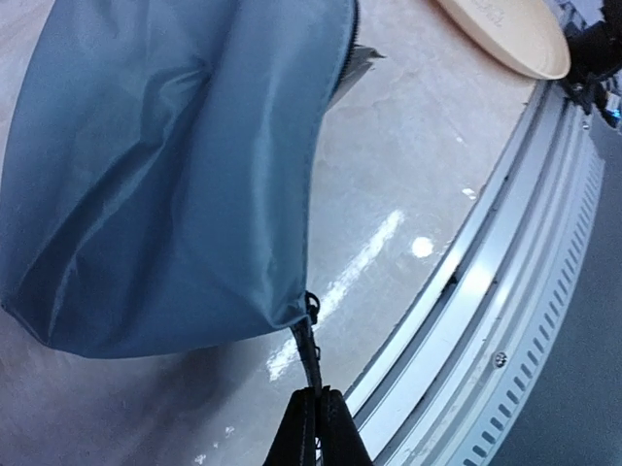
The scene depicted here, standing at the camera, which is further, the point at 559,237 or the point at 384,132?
the point at 559,237

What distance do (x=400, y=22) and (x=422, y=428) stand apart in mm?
270

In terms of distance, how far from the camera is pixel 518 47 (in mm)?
257

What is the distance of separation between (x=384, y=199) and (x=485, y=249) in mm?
79

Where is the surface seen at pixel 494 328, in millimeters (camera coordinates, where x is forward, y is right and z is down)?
(192, 116, 60)

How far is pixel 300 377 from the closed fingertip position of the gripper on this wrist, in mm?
62

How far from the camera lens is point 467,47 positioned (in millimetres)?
235

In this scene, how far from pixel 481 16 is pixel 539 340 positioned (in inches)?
11.18

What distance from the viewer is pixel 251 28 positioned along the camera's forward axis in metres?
0.079

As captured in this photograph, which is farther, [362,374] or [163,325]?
[362,374]

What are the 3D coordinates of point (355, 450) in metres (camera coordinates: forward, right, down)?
(0.062, 0.009, 0.046)

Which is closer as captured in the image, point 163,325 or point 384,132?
point 163,325

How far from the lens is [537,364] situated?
7.90 inches

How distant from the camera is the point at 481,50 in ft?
0.789

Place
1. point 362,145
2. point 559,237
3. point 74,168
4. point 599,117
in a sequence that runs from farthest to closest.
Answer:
point 599,117, point 559,237, point 362,145, point 74,168

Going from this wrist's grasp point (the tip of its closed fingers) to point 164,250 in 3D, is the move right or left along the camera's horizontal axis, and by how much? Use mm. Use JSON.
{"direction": "left", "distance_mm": 38}

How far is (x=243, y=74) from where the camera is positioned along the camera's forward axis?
7.9 centimetres

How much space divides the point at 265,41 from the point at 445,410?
0.660 ft

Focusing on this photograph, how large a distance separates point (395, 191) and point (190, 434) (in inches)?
6.41

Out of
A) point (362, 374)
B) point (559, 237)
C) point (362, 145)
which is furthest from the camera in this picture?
point (559, 237)

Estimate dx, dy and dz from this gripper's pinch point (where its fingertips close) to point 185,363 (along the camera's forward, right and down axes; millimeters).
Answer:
(44, -58, 7)

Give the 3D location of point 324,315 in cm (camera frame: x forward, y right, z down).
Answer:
(16.2, 0.6, 3.9)

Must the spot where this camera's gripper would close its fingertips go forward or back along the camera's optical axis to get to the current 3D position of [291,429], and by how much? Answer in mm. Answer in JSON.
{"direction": "back", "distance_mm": 24}

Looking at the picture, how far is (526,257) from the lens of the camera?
0.212 meters

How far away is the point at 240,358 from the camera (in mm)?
146

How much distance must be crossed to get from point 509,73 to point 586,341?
0.249 meters

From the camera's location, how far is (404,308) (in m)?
0.176
